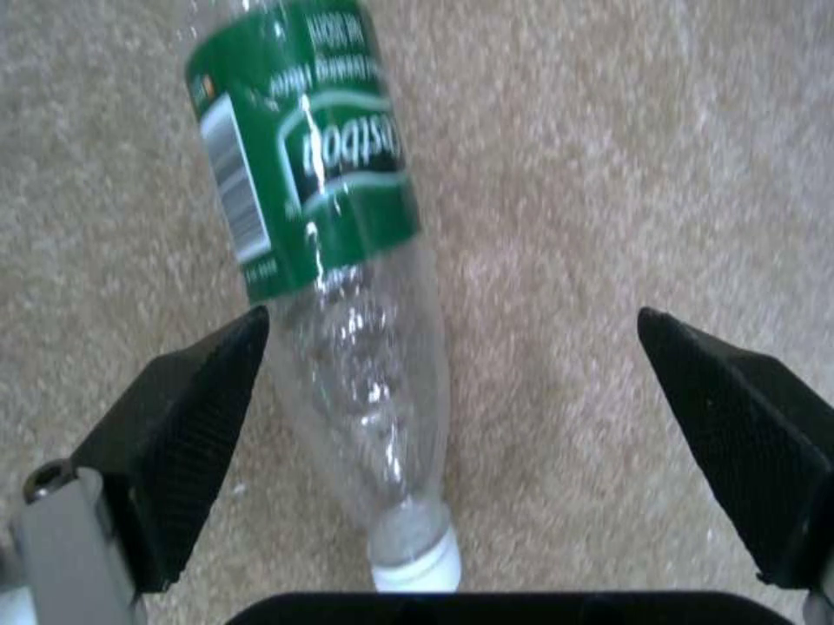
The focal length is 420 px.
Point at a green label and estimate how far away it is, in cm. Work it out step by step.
Location: (287, 88)
Edges: (213, 167), (394, 115)
Size in pixels = √((394 - 213)² + (167 - 115)²) = 188 px
True size ≈ 5.6 cm
Distance = focal length × true size / size in pixels = 420 × 5.6 / 188 = 12.5 cm
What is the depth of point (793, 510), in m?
0.073
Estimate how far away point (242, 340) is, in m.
0.103
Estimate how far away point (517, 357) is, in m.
0.188
